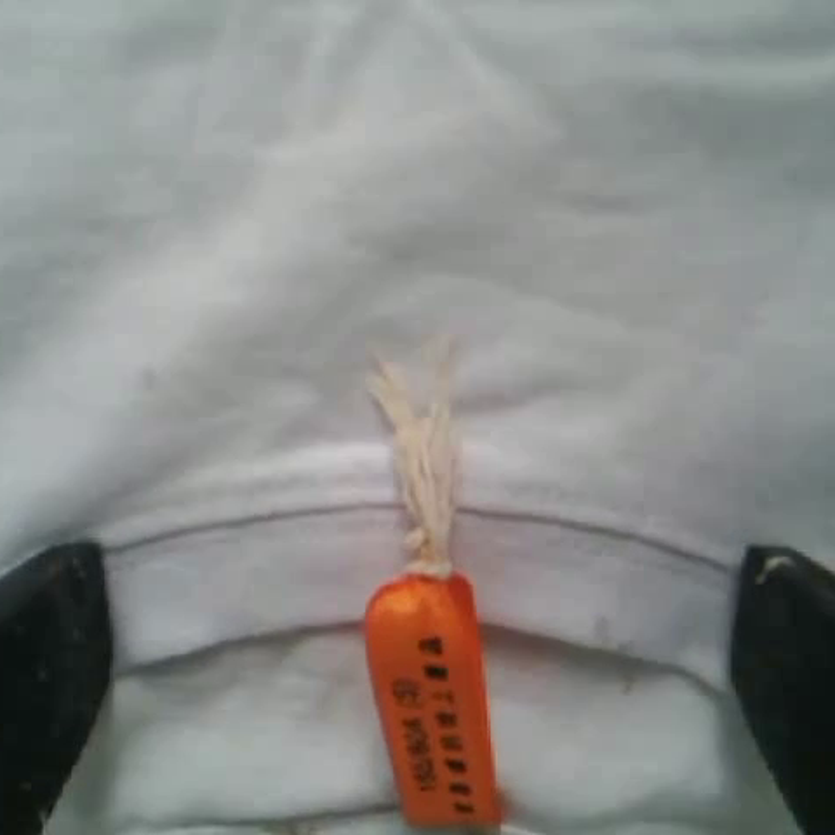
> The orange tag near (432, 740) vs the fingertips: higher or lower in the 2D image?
The orange tag near (432, 740) is lower in the 2D image.
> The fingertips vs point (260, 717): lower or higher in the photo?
In the photo, the fingertips appear higher than point (260, 717).
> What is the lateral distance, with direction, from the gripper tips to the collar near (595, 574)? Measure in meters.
Maybe 0.024 m to the right.
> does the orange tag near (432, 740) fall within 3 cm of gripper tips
yes
